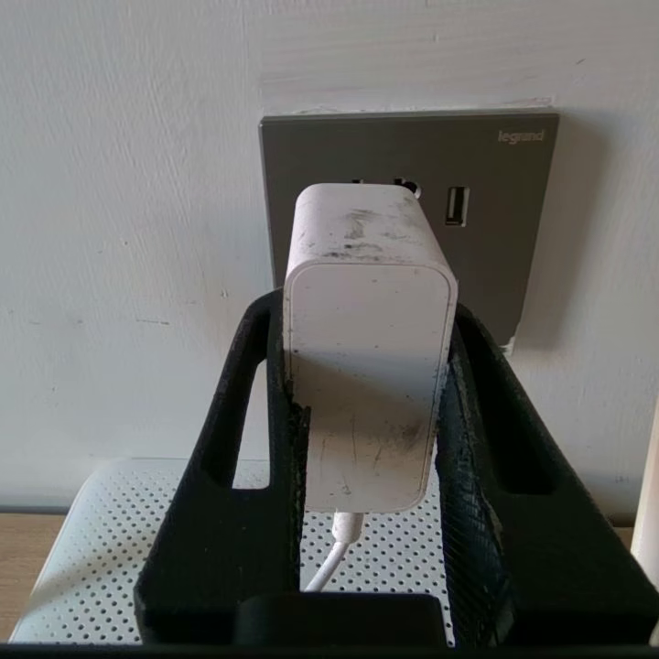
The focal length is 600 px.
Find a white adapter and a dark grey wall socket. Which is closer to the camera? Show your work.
White adapter: at (367, 365), depth ≈ 10.9 cm
Dark grey wall socket: at (510, 238), depth ≈ 19.5 cm
Comparison: 10.9 < 19.5
Closer: white adapter
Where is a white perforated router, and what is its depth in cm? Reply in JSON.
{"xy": [106, 550], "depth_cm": 24.0}
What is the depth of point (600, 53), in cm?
17.1
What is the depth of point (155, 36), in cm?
17.4
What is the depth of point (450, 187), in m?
0.187
